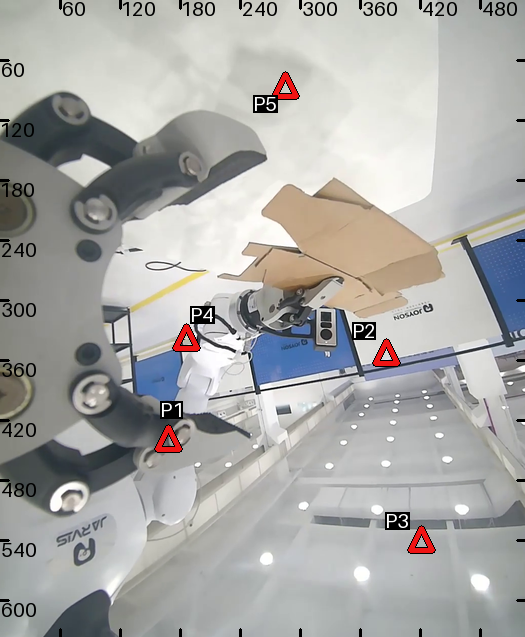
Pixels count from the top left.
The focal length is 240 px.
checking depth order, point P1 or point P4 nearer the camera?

point P1

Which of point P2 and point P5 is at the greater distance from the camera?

point P2

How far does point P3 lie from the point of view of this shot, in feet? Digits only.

10.5

